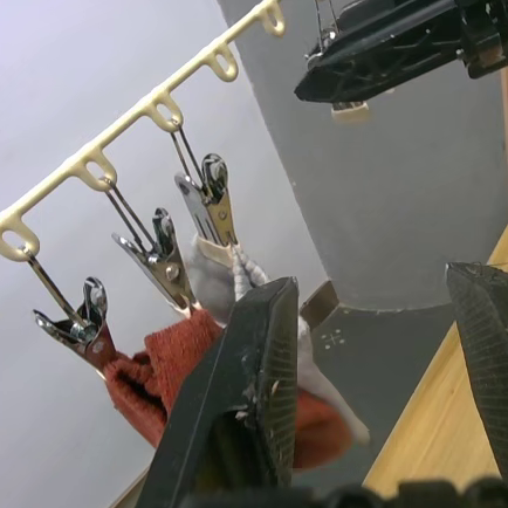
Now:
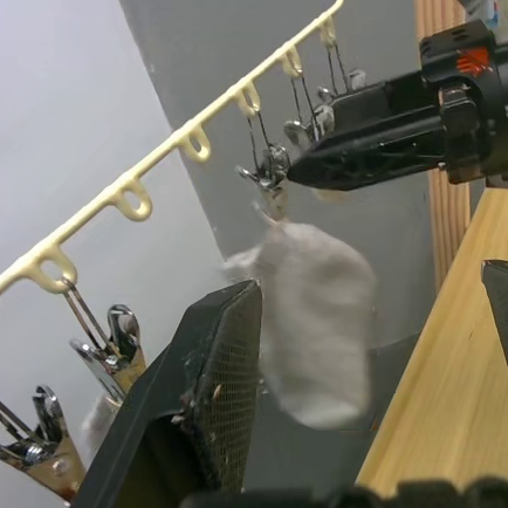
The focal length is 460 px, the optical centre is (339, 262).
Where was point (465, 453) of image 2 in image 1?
out of view
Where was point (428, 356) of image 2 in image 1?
hidden
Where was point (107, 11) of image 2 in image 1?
out of view
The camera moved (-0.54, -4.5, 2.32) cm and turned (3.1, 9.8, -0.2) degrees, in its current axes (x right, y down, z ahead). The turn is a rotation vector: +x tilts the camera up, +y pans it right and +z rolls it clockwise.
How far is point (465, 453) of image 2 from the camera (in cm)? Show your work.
In image 1: out of view, so can't triangulate
Estimated depth ~ 32.2 cm
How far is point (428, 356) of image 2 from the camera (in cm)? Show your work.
In image 1: hidden, so can't triangulate
Estimated depth ~ 38.8 cm
